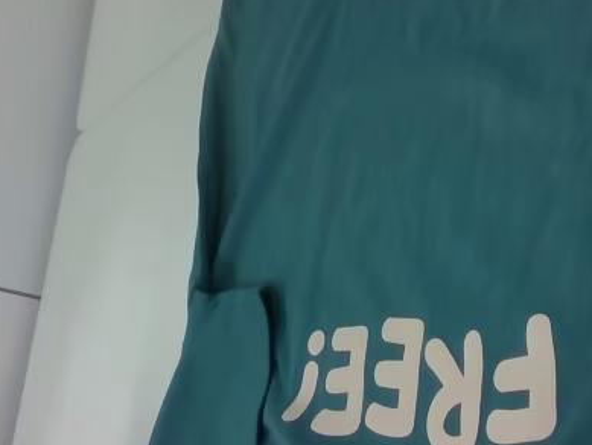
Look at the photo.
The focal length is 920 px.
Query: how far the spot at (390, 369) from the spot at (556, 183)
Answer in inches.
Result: Best guess: 4.6 inches.
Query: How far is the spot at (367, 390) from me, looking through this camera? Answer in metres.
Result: That's 0.431 metres.
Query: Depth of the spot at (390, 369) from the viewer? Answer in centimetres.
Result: Maybe 42.1 centimetres.
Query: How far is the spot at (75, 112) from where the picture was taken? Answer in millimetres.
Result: Maybe 1033 millimetres.
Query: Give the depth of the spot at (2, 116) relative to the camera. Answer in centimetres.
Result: Somewhere near 98.5 centimetres.
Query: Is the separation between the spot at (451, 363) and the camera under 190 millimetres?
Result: nope
